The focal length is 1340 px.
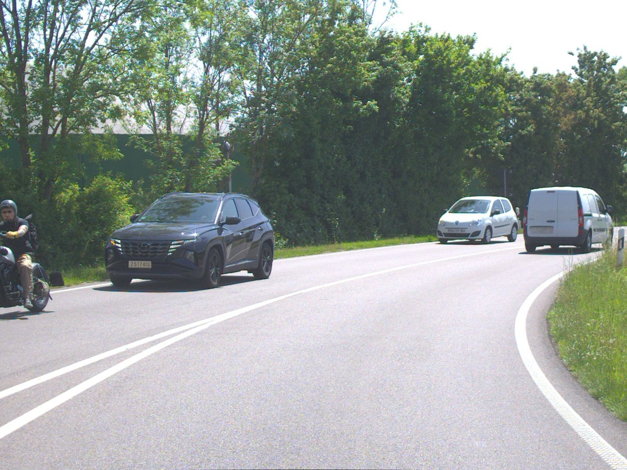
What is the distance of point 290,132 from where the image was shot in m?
39.5

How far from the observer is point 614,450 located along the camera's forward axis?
8.33 meters

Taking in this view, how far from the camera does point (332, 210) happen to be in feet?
135

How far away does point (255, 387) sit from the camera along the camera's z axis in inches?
430

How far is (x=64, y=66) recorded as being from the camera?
1126 inches

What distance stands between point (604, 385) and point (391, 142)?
1361 inches

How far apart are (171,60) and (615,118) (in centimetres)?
3537

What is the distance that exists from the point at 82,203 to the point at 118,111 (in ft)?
7.39

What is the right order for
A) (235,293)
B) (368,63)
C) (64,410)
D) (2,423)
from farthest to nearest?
(368,63) > (235,293) > (64,410) > (2,423)

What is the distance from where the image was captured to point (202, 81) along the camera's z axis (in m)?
34.5

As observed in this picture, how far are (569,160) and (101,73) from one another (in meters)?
35.8

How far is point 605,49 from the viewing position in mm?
63949

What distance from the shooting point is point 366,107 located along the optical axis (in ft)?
137

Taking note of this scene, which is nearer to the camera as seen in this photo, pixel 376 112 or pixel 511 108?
pixel 376 112

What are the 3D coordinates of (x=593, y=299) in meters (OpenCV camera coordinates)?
(3.49, 0.80, 16.78)

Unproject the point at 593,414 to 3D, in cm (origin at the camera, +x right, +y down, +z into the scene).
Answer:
(202, 128, 969)

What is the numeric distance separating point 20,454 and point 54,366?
13.3ft

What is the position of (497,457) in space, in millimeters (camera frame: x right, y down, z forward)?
(1107, 1335, 8122)

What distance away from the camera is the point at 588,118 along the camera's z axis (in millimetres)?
60916

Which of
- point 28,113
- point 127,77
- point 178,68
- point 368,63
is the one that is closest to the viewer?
point 28,113

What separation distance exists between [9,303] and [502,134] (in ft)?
119

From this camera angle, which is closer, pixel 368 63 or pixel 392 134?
pixel 368 63
